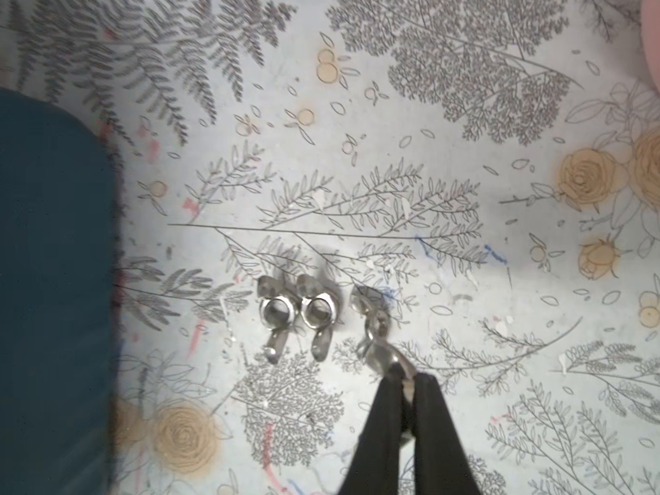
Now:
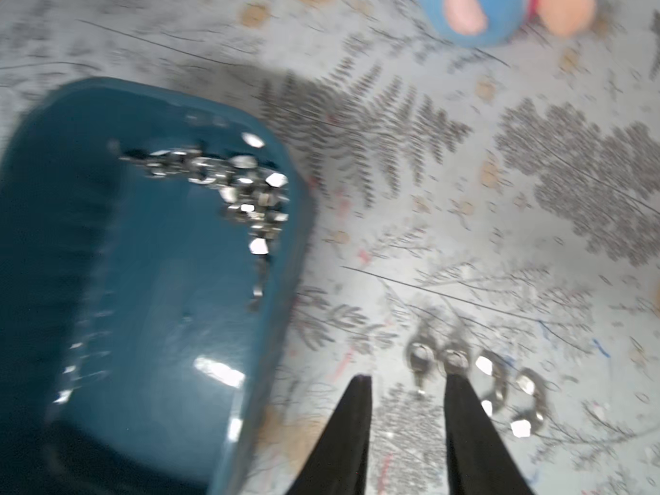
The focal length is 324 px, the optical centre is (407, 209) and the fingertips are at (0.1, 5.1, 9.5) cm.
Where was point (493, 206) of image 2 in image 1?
[340, 106]
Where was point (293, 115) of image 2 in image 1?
[60, 41]
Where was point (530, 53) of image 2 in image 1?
out of view
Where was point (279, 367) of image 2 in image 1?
[123, 357]
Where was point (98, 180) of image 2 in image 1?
out of view
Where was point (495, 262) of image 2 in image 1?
[353, 177]
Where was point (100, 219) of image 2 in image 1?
out of view
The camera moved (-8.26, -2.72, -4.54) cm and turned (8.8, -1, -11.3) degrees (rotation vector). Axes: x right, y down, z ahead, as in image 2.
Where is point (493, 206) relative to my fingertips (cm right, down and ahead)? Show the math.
In image 1: (340, 106)
Lens distortion: small
With the camera's turn undone = (340, 106) rotated by (-8.8, 1, 11.3) degrees = (364, 149)
Shift in x = 364 - 493 = -129 px
Pixels from centre = 364 - 407 = -43 px
Depth = (focal length * move right - pixels from centre * move ahead) / shift = (324 * (-8.26) - (-43) * (-4.54)) / (-129) = (-2676.24 - 195.22) / (-129) = -2871.46 / (-129) = 22.3 cm
Right of the camera = (x - centre x) * depth / focal length = (493 - 407) * 22.3 / 324 = 5.9 cm
Down from the camera = (y - centre y) * depth / focal length = (206 - 209) * 22.3 / 324 = -0.2 cm
From the fingertips = (right, down, depth) - fingertips = (5.9, -0.2, 22.3) - (0.1, 5.1, 9.5) = (5.8, -5.3, 12.8) cm
Between the fingers? no
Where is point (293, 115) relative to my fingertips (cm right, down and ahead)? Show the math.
In image 1: (60, 41)
Lens distortion: small
With the camera's turn undone = (60, 41) rotated by (-8.8, 1, 11.3) degrees = (129, 45)
Shift in x = 129 - 293 = -164 px
Pixels from centre = 129 - 407 = -278 px
Depth = (focal length * move right - pixels from centre * move ahead) / shift = (324 * (-8.26) - (-278) * (-4.54)) / (-164) = (-2676.24 - 1262.12) / (-164) = -3938.36 / (-164) = 24.0 cm
Right of the camera ~ -8.4 cm
Down from the camera ~ -6.5 cm
From the fingertips = (right, down, depth) - fingertips = (-8.4, -6.5, 24.0) - (0.1, 5.1, 9.5) = (-8.5, -11.6, 14.5) cm
Between the fingers? no
